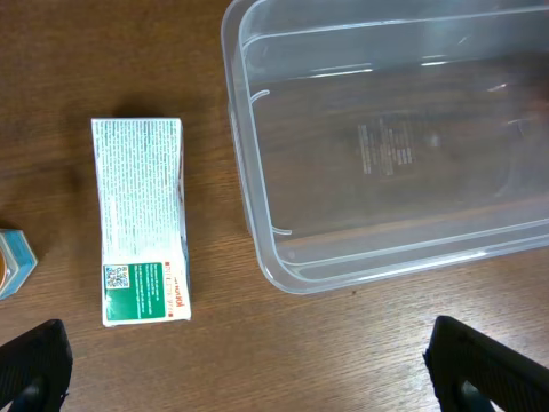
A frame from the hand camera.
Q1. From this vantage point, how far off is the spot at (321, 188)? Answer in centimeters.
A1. about 26.6 centimeters

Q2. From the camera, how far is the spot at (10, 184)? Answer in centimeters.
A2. about 22.2 centimeters

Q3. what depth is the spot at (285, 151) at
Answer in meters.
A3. about 0.261 meters

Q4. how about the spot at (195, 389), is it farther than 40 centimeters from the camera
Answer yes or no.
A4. no

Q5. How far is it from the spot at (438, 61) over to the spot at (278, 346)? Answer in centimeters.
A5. about 24.2 centimeters

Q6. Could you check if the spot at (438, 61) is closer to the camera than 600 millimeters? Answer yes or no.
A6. yes

